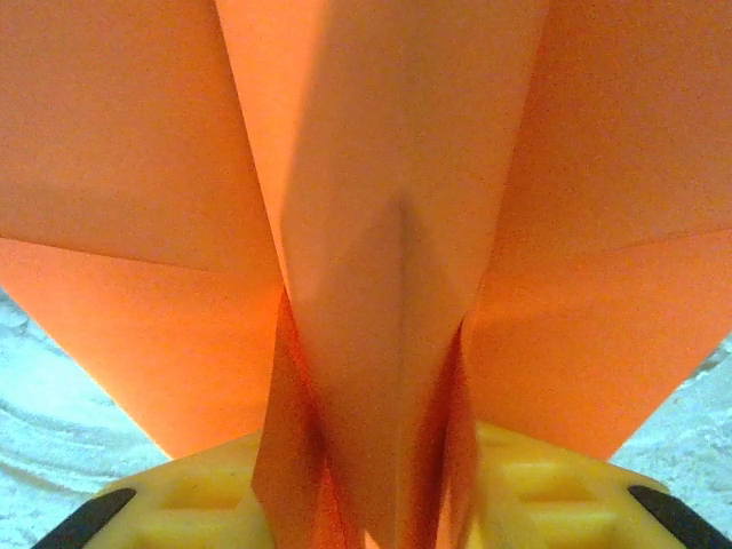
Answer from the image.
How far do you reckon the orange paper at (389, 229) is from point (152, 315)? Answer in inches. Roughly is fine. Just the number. 2
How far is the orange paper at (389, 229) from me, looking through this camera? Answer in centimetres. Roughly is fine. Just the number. 6
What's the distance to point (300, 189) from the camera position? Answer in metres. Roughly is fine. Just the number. 0.06
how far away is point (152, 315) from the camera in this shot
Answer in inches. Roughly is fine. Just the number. 3
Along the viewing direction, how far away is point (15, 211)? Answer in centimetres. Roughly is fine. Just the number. 7
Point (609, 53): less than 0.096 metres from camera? yep
